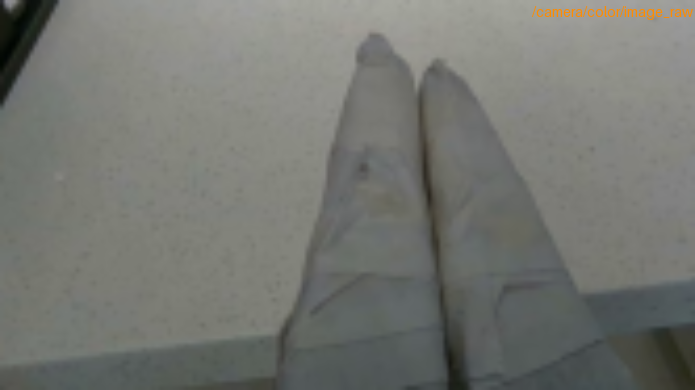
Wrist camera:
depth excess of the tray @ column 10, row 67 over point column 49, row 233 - 11.1 cm
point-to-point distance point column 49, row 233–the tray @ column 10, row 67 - 18.4 cm
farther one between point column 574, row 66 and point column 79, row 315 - Point column 574, row 66
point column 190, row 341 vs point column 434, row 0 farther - Point column 434, row 0
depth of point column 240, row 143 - 44.5 cm
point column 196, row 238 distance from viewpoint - 39.2 cm
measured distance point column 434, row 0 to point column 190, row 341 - 34.3 cm
